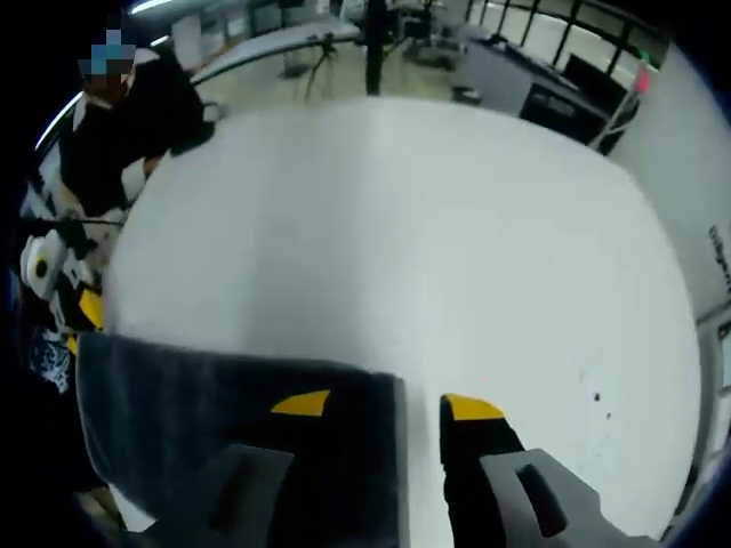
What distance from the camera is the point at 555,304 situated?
18.4 centimetres

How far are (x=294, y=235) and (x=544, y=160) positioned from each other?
380 mm

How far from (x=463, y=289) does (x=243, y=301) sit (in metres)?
0.174

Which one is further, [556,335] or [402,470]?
[556,335]

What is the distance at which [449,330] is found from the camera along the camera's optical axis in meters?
0.170

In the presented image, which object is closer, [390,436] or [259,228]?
[390,436]

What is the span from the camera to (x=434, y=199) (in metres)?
0.221

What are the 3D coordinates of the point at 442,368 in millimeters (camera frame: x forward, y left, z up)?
(159, -42, -58)

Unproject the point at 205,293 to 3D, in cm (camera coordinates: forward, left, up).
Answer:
(16.8, 15.2, -0.8)

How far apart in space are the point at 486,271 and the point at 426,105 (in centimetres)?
30.9

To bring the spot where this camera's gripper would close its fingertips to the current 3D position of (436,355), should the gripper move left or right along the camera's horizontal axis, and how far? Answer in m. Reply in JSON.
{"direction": "right", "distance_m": 0.027}

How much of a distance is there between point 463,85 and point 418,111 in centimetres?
236.6

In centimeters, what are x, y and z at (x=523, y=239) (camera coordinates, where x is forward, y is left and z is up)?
(21.0, -14.2, 4.6)

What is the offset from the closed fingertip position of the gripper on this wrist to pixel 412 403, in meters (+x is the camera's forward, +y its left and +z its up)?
(0.020, -0.010, -0.024)

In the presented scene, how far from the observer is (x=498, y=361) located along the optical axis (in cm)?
16.2

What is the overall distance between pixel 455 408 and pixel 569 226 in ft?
0.896

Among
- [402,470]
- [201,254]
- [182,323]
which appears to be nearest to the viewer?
[402,470]

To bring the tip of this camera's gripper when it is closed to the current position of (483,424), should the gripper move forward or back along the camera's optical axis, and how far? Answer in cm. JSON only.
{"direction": "back", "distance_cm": 4.8}

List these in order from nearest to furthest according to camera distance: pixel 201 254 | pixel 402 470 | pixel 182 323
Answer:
pixel 402 470 → pixel 182 323 → pixel 201 254

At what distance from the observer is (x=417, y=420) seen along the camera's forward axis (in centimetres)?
14.3

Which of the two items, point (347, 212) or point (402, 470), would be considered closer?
point (402, 470)

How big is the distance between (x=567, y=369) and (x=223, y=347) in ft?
0.943

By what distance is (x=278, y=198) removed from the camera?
8.35 inches

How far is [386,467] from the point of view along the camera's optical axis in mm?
121

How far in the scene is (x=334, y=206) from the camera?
0.210 m

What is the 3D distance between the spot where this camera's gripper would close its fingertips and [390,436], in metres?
0.041

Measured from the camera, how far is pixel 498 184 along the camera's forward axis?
241 mm
